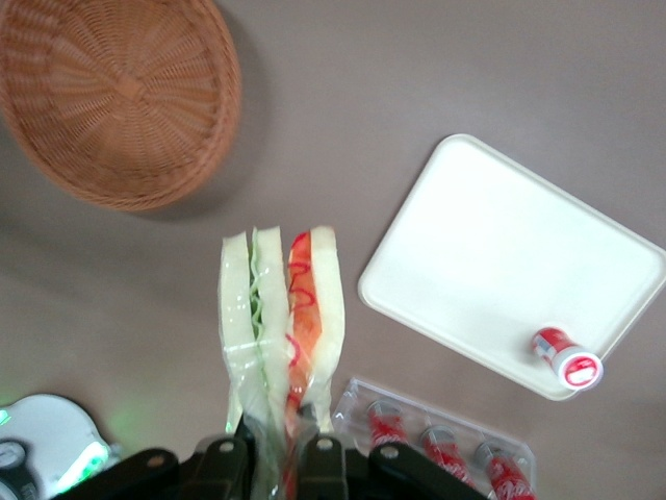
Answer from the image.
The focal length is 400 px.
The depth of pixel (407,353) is 59.7cm.
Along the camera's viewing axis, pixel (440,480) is 9.7cm out.
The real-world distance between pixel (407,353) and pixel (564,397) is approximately 25.1cm.
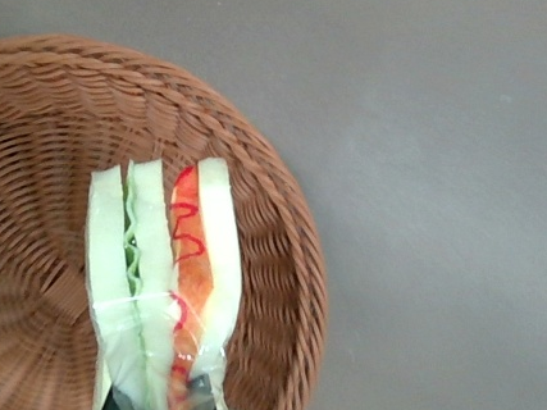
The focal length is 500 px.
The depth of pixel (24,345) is 28.5cm.
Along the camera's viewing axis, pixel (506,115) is 33.3cm out.
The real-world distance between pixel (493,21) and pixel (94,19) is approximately 24.9cm.
